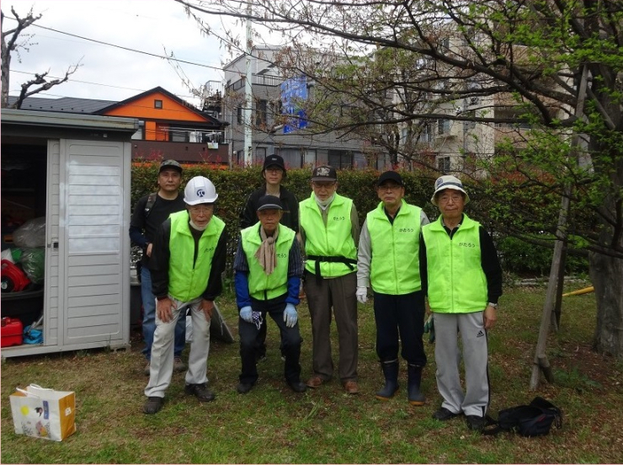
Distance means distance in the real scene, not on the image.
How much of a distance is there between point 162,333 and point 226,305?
12.2 ft

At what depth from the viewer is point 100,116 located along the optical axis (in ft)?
16.5

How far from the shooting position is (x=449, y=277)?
11.9 feet

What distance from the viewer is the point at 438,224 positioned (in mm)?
3768

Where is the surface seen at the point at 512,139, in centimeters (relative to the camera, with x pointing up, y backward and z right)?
(86, -452, 186)

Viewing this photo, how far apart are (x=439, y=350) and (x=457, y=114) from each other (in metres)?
2.91

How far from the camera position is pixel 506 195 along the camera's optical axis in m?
4.32

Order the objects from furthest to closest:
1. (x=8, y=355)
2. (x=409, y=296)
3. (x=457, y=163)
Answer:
(x=457, y=163) > (x=8, y=355) > (x=409, y=296)

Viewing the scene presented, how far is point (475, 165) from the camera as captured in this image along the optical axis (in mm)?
4734

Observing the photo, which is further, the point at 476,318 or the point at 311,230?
the point at 311,230

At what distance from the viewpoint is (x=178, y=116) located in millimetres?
33375

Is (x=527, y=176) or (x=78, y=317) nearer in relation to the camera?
(x=527, y=176)

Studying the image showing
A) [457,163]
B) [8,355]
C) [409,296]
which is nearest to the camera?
[409,296]

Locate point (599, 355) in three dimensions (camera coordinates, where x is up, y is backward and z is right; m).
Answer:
(-1.30, -5.17, 3.05)

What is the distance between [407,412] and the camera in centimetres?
390

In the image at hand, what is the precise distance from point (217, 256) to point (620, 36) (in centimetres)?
379

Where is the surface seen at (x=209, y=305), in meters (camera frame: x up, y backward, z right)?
(-0.61, -4.11, -0.86)

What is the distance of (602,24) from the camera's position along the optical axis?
4.55 m

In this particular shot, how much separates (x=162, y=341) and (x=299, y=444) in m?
1.37

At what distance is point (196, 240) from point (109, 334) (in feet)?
6.80

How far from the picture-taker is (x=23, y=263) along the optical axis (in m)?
5.34

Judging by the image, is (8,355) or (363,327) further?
(363,327)

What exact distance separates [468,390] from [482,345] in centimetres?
37
